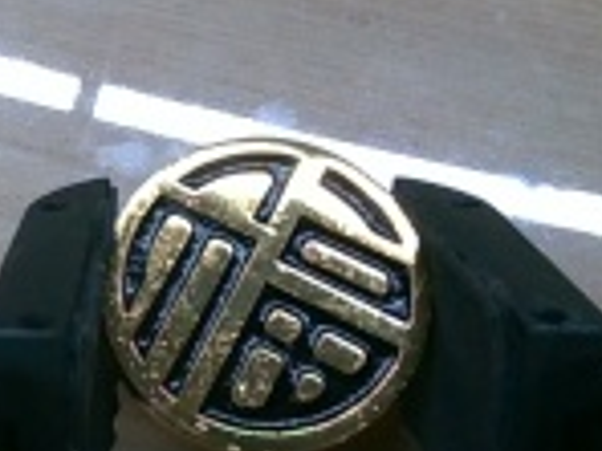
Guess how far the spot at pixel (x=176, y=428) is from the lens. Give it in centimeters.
The depth is 8.2 centimeters.

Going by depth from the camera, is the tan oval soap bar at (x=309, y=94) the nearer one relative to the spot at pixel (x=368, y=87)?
No tan oval soap bar in view, so I can't say.

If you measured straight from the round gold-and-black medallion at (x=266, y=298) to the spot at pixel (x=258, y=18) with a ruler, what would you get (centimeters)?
Around 5.8 centimeters, point to point.

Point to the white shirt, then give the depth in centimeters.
The camera can't see the white shirt from here.

